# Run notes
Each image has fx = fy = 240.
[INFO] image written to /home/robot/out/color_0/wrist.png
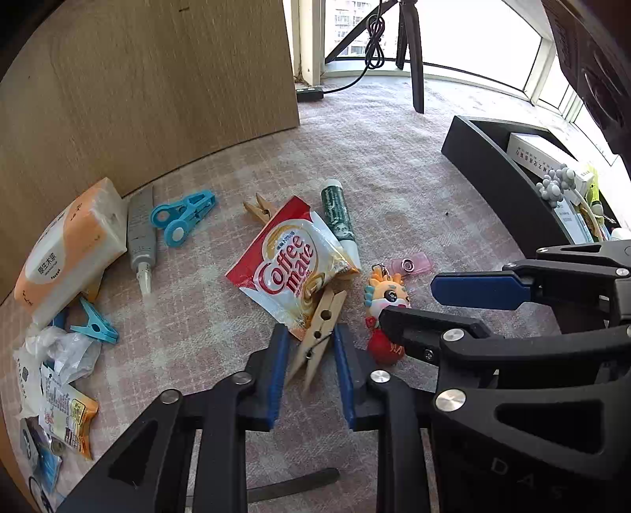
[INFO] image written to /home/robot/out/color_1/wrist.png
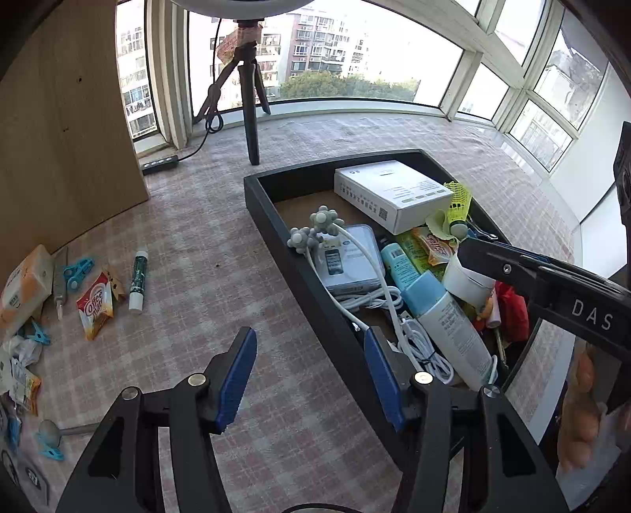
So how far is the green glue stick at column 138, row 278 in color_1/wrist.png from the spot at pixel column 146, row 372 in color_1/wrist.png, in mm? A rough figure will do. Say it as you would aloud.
ninety-six millimetres

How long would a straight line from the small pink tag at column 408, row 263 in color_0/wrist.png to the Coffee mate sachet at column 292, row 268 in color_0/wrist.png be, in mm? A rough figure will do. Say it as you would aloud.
seventy-four millimetres

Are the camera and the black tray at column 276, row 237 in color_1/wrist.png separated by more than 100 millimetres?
yes

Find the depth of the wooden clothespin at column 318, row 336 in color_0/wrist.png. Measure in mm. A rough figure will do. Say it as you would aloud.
one hundred twenty-one millimetres

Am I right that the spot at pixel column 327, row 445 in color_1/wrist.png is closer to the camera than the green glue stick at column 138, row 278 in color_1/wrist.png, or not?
yes

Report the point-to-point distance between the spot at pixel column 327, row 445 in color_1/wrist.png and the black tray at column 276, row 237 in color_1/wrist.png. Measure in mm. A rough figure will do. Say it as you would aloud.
one hundred ninety-seven millimetres

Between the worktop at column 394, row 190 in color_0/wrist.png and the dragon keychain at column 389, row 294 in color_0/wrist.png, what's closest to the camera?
the dragon keychain

